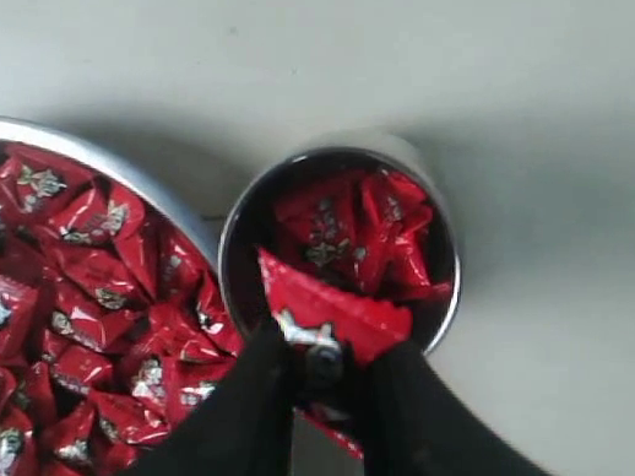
lens-to-surface at (411, 209) distance = 19.4 cm
the bowl seen at (91, 150) distance from lens = 21.1 cm
the surface at (251, 456) depth from viewpoint = 7.2 cm
estimated depth of the surface at (238, 209) = 16.3 cm
camera range to the surface at (563, 120) = 21.8 cm
the surface at (146, 341) camera range = 25.4 cm
the surface at (472, 167) z distance from camera = 22.6 cm
